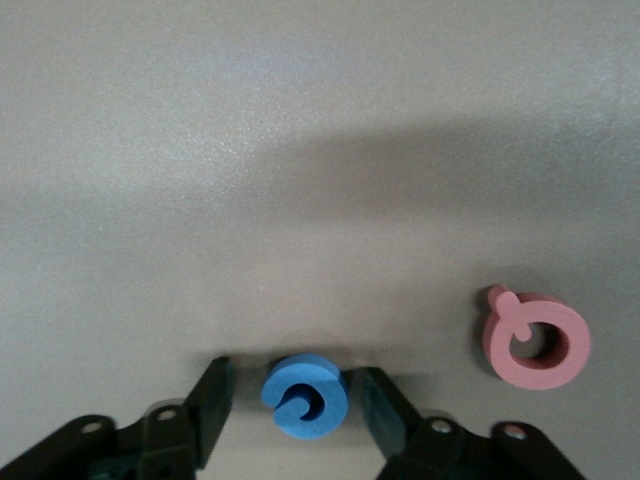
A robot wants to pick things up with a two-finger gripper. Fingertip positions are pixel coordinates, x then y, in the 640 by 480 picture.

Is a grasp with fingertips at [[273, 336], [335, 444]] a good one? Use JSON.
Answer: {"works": true}

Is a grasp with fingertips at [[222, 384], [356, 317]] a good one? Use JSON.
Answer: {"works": false, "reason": "slips"}

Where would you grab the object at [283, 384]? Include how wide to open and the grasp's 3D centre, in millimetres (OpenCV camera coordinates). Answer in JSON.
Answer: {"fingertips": [[238, 371], [377, 409]], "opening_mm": 56, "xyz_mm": [-6, 56, 149]}

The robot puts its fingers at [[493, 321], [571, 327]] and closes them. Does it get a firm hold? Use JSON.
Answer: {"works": false, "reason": "too_narrow"}

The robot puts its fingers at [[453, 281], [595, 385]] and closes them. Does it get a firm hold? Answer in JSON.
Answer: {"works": true}

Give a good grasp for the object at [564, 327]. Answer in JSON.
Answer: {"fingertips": [[466, 382], [596, 285]]}

